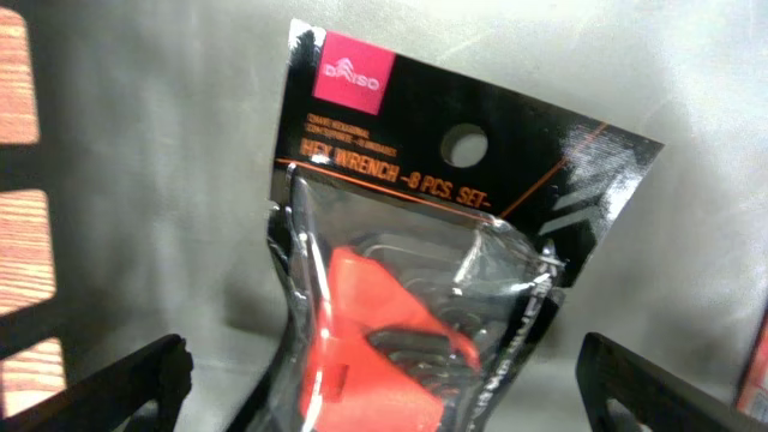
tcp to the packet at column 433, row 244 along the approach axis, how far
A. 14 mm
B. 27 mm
A
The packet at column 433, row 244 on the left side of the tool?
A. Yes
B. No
B
